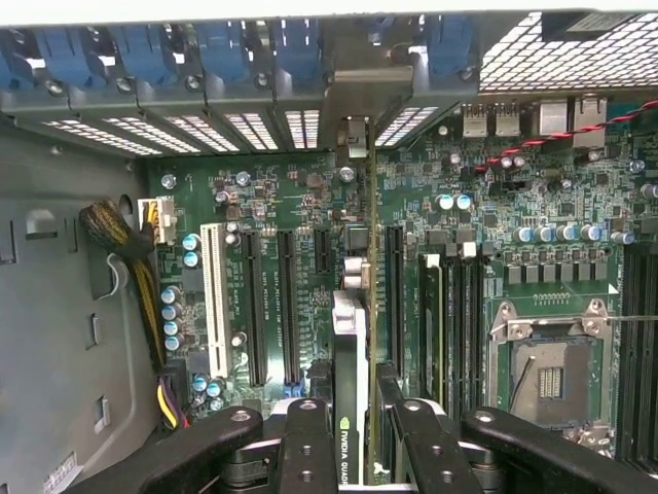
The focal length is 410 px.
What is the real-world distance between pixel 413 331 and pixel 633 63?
0.16m

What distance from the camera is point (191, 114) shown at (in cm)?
13.4

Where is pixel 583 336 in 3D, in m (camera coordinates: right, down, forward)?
(0.156, 0.051, 0.245)

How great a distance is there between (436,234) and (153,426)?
19.9 cm

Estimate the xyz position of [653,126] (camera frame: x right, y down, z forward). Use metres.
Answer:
(0.186, -0.072, 0.228)

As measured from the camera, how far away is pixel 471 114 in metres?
0.21

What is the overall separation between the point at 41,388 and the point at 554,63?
0.748 feet

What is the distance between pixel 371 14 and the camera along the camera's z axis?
0.08 m

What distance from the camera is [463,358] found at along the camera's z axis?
0.798 ft

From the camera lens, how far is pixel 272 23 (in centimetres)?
10.5

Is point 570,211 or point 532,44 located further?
point 570,211

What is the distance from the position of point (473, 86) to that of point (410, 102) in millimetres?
20

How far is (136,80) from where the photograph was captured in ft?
0.39

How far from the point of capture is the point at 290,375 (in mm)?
241

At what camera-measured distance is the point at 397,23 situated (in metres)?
0.11

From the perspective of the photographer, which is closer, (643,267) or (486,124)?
(486,124)

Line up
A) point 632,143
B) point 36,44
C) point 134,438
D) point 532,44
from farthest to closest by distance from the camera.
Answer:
point 632,143 → point 134,438 → point 532,44 → point 36,44

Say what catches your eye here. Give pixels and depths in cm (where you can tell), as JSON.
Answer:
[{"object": "green motherboard", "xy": [494, 216], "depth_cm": 23.8}, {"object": "gpu", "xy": [350, 349]}]
